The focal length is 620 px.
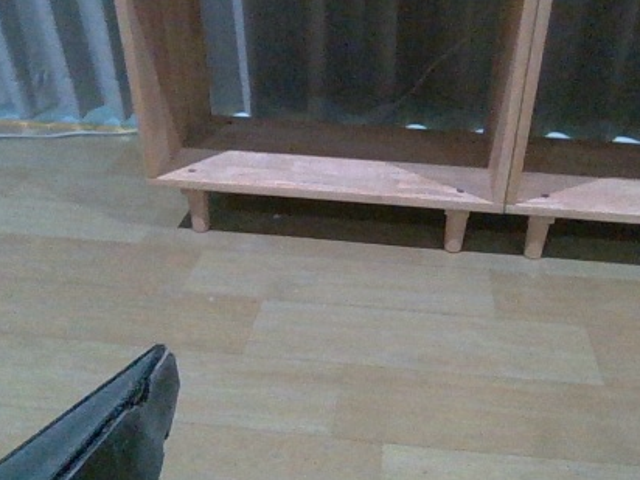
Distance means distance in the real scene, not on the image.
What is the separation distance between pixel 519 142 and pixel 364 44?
1.385 feet

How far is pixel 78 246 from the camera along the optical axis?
1081mm

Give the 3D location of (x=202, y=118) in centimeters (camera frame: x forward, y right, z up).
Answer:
(121.8, -22.4, 23.4)

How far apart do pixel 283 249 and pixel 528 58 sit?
0.50 metres

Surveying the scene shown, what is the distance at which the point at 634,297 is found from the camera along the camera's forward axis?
944 millimetres

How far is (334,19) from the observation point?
120.1 centimetres

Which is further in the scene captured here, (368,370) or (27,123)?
(27,123)

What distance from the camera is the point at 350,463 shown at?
70.4 cm

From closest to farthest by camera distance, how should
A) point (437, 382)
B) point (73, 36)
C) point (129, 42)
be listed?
point (437, 382) → point (129, 42) → point (73, 36)

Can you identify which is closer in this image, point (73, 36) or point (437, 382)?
point (437, 382)

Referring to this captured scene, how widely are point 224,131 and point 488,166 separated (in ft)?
1.68

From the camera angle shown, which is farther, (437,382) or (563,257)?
(563,257)

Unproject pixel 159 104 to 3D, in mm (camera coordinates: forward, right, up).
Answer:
(1060, -267, 226)

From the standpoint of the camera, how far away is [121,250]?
106.7cm

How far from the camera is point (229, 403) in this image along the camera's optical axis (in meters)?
0.79

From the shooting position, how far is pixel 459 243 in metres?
1.05

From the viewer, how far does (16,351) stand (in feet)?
2.85

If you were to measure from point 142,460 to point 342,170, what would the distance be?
100.8cm

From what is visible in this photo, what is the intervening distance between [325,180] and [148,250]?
0.32 meters

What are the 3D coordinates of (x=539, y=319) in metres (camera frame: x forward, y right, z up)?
(0.909, 0.331, -0.119)

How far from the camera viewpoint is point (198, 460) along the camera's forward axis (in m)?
0.71

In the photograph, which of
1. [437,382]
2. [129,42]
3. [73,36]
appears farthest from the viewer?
[73,36]

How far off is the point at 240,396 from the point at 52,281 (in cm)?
40.0
